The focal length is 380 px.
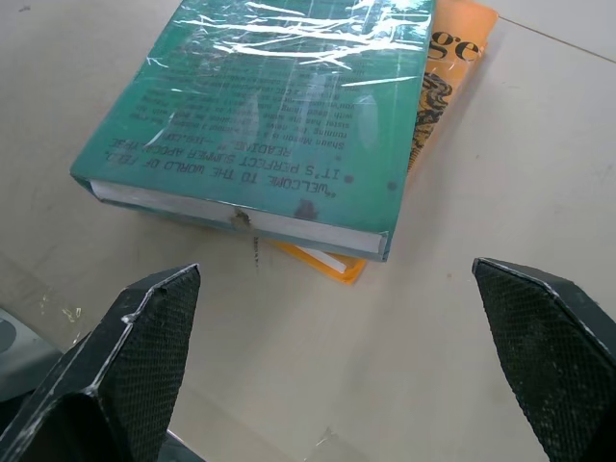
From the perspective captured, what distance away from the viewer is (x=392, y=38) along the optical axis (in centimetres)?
19.1

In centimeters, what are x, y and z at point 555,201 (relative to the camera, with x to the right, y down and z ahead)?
(13.1, -1.5, 19.5)

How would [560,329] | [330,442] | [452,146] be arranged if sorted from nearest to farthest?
[560,329] → [330,442] → [452,146]

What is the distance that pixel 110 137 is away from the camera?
174 millimetres

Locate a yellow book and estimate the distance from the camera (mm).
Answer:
(438, 106), 201 mm

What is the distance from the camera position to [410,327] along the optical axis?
16.9 centimetres

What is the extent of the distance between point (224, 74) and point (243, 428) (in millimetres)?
160

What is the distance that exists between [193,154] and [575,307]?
14.4 centimetres

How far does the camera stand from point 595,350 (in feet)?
0.200

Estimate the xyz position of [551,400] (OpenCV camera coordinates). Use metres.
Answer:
(0.047, 0.032, 0.070)

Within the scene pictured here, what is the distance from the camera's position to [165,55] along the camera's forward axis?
0.633 feet

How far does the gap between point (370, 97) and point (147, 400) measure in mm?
152

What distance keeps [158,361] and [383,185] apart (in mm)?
110

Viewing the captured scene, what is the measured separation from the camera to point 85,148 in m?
0.173

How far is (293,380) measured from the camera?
0.161 m

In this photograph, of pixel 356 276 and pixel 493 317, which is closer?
pixel 493 317

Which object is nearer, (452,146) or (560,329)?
(560,329)

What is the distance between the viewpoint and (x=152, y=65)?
0.191m
